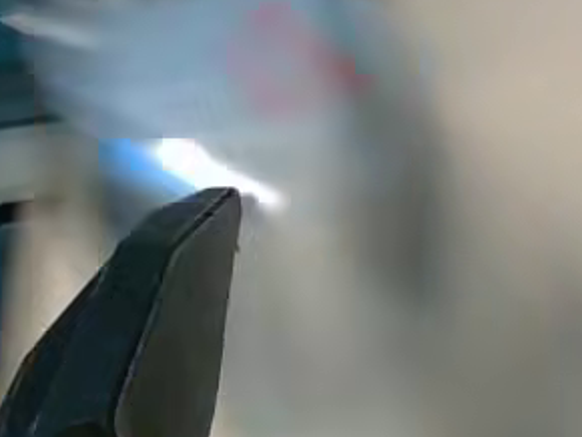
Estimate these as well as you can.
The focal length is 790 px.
Taking depth into account, what's the distance between the spot at x=550, y=203 and the spot at x=35, y=411, in centimeters? 29.7
I need to know if the spot at x=550, y=203 is closer than 10 centimetres to the camera. No.
Which is the far one, the spot at x=554, y=409 or the spot at x=506, y=173? spot at x=506, y=173
farther from camera: the spot at x=35, y=411 or the spot at x=426, y=135? spot at x=426, y=135
Which is further into the scene, the spot at x=546, y=57 or the spot at x=518, y=383? spot at x=546, y=57
